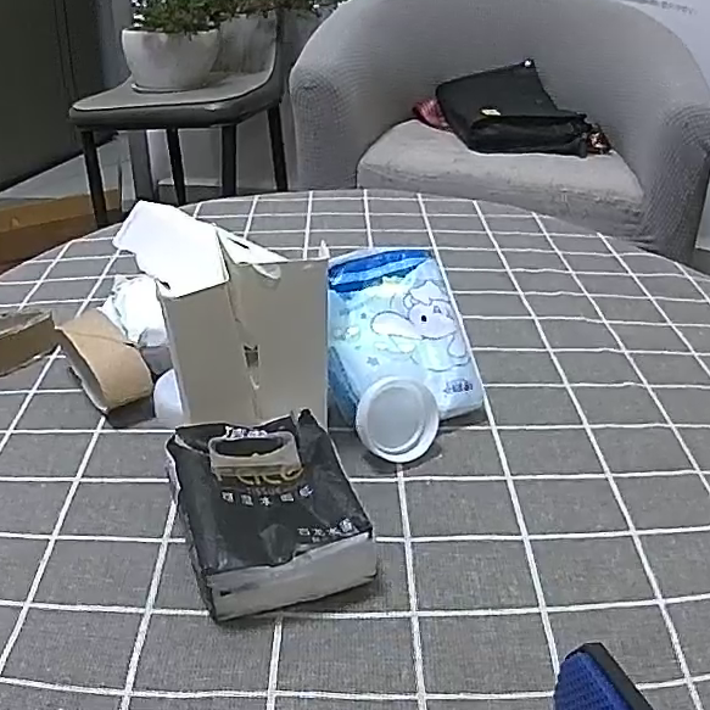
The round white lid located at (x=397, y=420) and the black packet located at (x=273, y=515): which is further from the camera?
The round white lid
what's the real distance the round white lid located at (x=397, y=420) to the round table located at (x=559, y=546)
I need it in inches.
3.0 inches
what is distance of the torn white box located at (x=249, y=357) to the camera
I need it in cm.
25.7 centimeters
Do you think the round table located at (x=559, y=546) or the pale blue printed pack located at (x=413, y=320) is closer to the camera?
The round table
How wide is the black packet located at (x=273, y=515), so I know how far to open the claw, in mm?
53 millimeters
